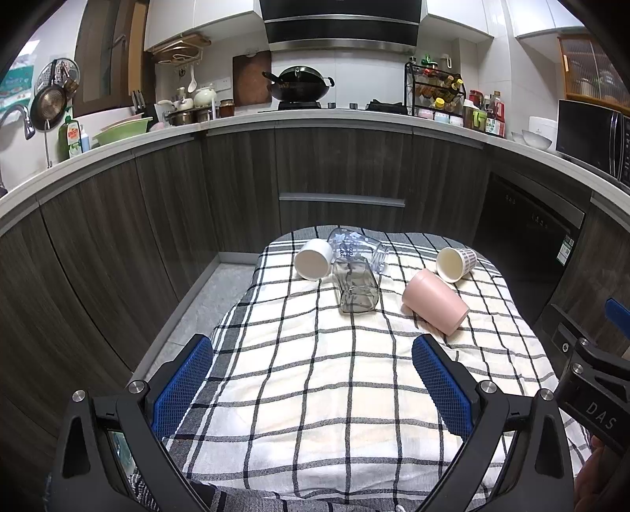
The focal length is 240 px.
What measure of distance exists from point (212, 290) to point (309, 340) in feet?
3.218

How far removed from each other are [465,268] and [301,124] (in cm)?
84.6

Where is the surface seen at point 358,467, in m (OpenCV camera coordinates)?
(0.051, 0.218, 0.194)

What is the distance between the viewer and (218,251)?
133.0 centimetres

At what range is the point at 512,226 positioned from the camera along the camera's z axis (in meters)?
0.700

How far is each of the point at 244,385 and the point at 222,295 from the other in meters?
0.955

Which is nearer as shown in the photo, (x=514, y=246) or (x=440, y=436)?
(x=440, y=436)

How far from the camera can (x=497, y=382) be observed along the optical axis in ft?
0.838

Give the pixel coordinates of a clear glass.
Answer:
(360,248)

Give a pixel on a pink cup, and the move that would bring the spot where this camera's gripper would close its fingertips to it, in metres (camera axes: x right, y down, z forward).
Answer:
[435, 301], offset (0.195, 0.020, 0.215)

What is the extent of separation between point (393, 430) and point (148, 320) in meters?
0.898

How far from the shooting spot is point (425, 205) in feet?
3.363

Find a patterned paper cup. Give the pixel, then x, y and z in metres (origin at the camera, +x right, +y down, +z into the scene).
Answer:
[456, 264], at (0.299, -0.006, 0.440)

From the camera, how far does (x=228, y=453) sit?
201mm

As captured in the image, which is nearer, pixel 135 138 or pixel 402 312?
pixel 402 312

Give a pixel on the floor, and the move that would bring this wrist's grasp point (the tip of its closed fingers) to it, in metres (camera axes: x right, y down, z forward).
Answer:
[205, 299], offset (-0.537, 0.130, 0.999)

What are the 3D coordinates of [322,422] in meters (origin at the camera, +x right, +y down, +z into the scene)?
(0.012, 0.183, 0.243)

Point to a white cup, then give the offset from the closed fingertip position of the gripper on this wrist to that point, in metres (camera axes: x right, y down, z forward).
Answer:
[313,259], offset (0.003, -0.049, 0.321)

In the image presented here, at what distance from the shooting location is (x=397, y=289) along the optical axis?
1.476ft

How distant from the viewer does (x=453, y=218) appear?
102.9 cm

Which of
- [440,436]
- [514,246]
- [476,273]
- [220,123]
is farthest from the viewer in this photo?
[220,123]

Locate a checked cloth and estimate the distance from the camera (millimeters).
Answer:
[315, 394], 277 millimeters

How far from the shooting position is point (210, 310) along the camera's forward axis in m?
1.074
